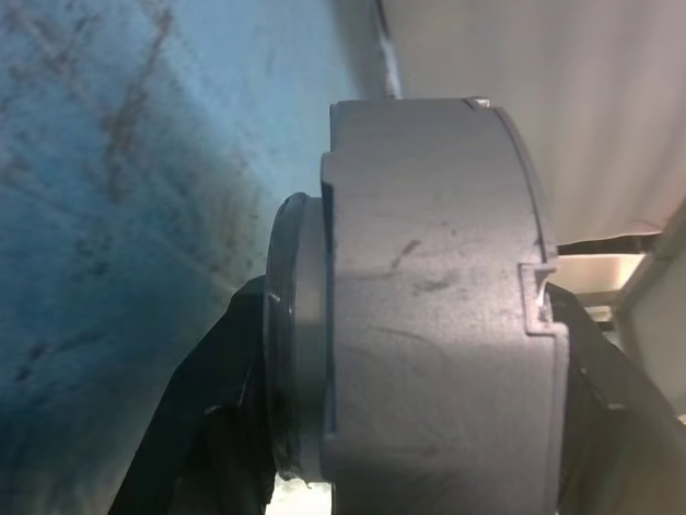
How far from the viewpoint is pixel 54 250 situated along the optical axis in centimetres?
7.7

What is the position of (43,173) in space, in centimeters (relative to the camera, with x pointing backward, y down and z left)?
(-7.6, -1.5, 5.3)

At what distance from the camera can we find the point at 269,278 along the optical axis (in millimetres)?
67

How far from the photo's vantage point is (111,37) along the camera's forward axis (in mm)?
95

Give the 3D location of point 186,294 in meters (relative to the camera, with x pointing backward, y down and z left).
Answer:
(-0.113, 0.010, 0.041)

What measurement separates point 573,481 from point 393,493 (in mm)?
29

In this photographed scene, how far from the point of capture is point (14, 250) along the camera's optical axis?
7.1 centimetres

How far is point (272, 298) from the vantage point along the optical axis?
0.065 meters

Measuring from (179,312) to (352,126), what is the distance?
68 mm

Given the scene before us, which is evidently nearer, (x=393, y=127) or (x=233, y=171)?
(x=393, y=127)

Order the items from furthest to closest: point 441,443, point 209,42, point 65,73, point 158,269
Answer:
point 209,42, point 158,269, point 65,73, point 441,443

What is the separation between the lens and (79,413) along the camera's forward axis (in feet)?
0.259

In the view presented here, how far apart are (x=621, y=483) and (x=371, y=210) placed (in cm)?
5.0

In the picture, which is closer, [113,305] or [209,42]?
[113,305]

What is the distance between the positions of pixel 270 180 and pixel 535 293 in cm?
13.0

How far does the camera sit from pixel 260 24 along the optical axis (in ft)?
0.578

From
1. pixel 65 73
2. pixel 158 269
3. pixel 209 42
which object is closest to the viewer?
pixel 65 73

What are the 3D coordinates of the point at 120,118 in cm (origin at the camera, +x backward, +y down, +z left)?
(-9.5, -3.1, 4.9)

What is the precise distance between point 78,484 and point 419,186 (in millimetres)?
80

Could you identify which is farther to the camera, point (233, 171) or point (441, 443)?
point (233, 171)

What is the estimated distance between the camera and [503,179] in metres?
0.064

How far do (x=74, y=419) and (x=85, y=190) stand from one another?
0.142 feet

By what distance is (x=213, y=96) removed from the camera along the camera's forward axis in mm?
131
